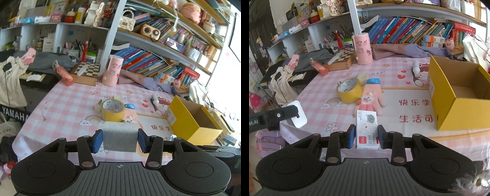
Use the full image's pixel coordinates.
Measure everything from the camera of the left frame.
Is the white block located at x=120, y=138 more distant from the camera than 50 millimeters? Yes
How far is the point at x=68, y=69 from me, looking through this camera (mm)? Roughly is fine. 541 millimeters
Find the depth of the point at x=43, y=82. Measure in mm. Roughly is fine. 430 millimeters
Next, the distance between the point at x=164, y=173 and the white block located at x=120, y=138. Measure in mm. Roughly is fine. 87 millimeters
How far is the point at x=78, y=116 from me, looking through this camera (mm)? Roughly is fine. 352 millimeters
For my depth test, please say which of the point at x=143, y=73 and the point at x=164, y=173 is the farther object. The point at x=143, y=73
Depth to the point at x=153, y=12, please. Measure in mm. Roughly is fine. 531 millimeters
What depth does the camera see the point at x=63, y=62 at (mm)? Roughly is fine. 521 millimeters
